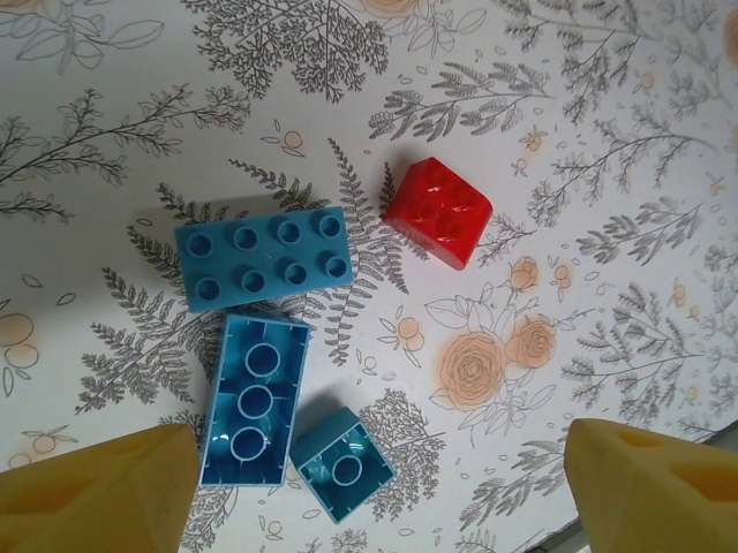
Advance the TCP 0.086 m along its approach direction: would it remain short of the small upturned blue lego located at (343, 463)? no
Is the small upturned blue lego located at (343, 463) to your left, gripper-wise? yes
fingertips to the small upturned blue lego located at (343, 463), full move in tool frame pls left 0.015 m / down 0.081 m / forward 0.066 m
